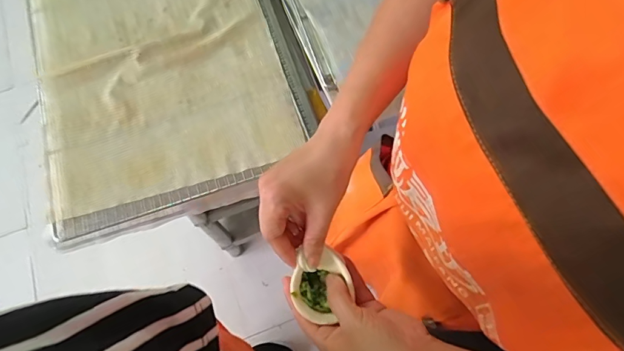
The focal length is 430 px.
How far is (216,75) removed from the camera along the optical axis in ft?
2.290

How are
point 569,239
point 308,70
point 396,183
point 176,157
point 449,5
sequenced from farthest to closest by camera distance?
point 308,70 > point 176,157 > point 396,183 > point 449,5 > point 569,239

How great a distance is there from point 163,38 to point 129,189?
27.4 cm

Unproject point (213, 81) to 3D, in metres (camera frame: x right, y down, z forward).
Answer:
(-0.160, -0.153, 0.693)

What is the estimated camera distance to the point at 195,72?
2.291 ft

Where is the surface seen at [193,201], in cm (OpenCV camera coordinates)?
(-17.7, 3.9, 63.6)

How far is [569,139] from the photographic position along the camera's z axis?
19.4 cm

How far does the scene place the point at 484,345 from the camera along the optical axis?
0.391 m

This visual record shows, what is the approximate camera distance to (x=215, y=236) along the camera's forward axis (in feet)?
3.850

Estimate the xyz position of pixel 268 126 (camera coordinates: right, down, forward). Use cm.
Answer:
(-6.9, -7.7, 67.3)

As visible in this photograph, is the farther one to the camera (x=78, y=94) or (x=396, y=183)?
(x=78, y=94)

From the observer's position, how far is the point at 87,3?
2.447 feet

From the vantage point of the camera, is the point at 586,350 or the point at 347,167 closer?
the point at 586,350

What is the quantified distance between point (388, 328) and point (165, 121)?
47.9cm

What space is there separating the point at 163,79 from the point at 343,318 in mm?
505

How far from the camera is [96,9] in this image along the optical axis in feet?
2.418

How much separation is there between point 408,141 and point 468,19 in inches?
3.86

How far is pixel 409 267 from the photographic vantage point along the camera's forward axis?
0.465 m

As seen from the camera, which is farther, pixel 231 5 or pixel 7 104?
pixel 7 104

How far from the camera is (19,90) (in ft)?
5.109

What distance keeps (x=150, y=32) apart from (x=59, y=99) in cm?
18.4

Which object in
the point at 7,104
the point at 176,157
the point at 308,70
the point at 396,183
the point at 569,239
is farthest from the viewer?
the point at 7,104

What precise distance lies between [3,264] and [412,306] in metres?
1.514
